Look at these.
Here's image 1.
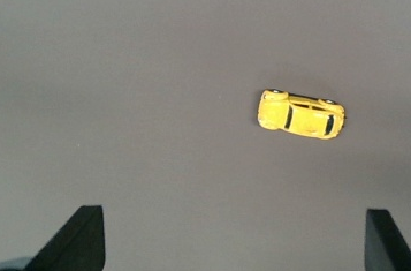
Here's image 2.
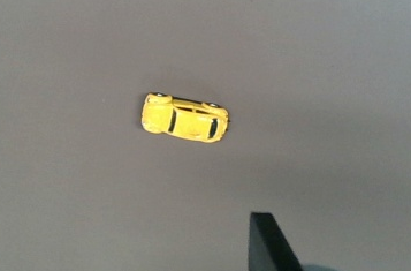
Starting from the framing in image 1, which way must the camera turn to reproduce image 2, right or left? right
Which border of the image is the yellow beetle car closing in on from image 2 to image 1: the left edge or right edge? right edge
